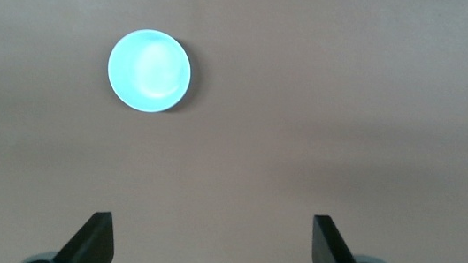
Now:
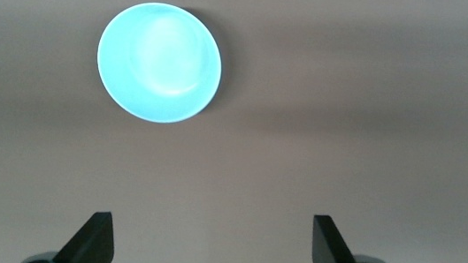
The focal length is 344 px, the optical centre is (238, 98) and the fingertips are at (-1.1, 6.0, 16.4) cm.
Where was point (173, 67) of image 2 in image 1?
[158, 77]
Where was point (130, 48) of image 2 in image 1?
[130, 60]
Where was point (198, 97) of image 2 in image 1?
[173, 96]
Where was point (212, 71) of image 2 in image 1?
[184, 78]
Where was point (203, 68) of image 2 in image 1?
[179, 79]
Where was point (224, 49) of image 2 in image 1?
[194, 67]
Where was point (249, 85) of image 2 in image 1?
[211, 92]
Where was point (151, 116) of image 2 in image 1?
[138, 106]
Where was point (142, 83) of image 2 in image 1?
[135, 86]
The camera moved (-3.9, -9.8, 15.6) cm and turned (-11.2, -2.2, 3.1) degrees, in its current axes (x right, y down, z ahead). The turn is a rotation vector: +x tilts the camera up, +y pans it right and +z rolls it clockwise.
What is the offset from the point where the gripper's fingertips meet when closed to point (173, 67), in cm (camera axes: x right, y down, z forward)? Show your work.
In image 1: (158, 77)
Lens distortion: small
Without the rotation = (158, 77) rotated by (11.2, 2.2, -3.1) degrees = (167, 12)
Parallax in y = 12 - 67 = -55 px
Pixels from centre = 12 - 98 = -86 px
Depth = (focal length × move down - pixels from centre × move ahead) / parallax = (344 × (-9.8) - (-86) × 15.6) / (-55) = (-3371.2 - (-1341.6)) / (-55) = -2029.6 / (-55) = 36.9 cm
Right of the camera = (x - centre x) × depth / focal length = (173 - 238) × 36.9 / 344 = -7.0 cm
Down from the camera = (y - centre y) × depth / focal length = (67 - 98) × 36.9 / 344 = -3.3 cm
Offset = (right, down, depth) - fingertips = (-7.0, -3.3, 36.9) - (-1.1, 6.0, 16.4) = (-5.9, -9.3, 20.5) cm
Would the fingertips close on that exact spot? no
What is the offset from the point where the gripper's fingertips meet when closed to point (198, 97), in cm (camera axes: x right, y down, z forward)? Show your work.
In image 1: (173, 96)
Lens distortion: small
Without the rotation = (173, 96) rotated by (11.2, 2.2, -3.1) degrees = (184, 31)
Parallax in y = 31 - 97 = -66 px
Pixels from centre = 31 - 98 = -67 px
Depth = (focal length × move down - pixels from centre × move ahead) / parallax = (344 × (-9.8) - (-67) × 15.6) / (-66) = (-3371.2 - (-1045.2)) / (-66) = -2326 / (-66) = 35.2 cm
Right of the camera = (x - centre x) × depth / focal length = (198 - 238) × 35.2 / 344 = -4.1 cm
Down from the camera = (y - centre y) × depth / focal length = (97 - 98) × 35.2 / 344 = -0.1 cm
Offset = (right, down, depth) - fingertips = (-4.1, -0.1, 35.2) - (-1.1, 6.0, 16.4) = (-3.0, -6.1, 18.8) cm
Would the fingertips close on that exact spot? no
